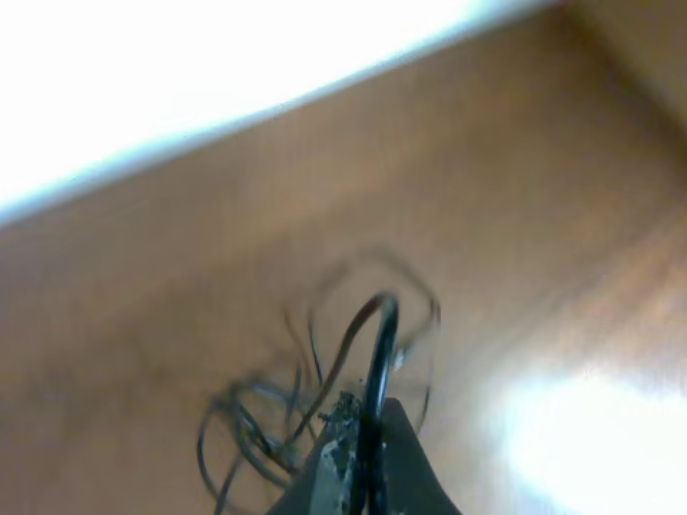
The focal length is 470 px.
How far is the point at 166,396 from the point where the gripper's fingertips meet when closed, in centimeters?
38.3

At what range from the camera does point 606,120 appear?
0.726 m

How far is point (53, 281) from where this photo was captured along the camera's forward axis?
443mm

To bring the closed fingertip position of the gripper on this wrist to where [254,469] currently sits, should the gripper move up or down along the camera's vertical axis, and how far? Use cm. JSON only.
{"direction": "down", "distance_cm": 15.7}

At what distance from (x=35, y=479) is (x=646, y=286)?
0.719 metres

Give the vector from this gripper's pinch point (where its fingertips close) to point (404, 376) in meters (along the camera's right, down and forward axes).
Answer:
(0.059, 0.092, 0.393)

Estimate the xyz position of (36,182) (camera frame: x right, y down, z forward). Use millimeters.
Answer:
(-296, -73, 469)

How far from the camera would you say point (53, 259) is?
450mm

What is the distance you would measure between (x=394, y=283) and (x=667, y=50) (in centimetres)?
66.6

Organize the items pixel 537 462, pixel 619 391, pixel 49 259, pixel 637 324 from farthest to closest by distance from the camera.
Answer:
pixel 637 324
pixel 619 391
pixel 537 462
pixel 49 259

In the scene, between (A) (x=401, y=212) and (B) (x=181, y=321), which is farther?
(A) (x=401, y=212)

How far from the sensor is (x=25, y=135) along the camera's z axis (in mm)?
414

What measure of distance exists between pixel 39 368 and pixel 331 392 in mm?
256

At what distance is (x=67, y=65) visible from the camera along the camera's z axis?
377 millimetres

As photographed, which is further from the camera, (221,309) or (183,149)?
(183,149)

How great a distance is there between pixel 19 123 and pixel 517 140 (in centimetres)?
58.2

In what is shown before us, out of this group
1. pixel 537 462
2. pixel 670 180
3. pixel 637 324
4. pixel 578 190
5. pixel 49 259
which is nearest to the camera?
pixel 49 259

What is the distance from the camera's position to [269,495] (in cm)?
41.8

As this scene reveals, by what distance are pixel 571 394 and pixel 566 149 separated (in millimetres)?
363

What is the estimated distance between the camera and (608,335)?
1.875ft

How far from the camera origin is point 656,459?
522 mm

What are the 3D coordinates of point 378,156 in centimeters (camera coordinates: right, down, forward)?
(4.5, -12.7, 58.6)

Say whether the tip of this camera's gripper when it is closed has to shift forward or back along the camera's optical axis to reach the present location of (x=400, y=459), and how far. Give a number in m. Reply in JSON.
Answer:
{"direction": "back", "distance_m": 0.028}

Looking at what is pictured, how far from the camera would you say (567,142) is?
0.684 meters

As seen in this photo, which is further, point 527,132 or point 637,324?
point 527,132

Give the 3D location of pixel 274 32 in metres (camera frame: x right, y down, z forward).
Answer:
(-0.071, -0.232, 0.483)

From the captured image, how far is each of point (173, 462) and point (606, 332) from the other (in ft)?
1.692
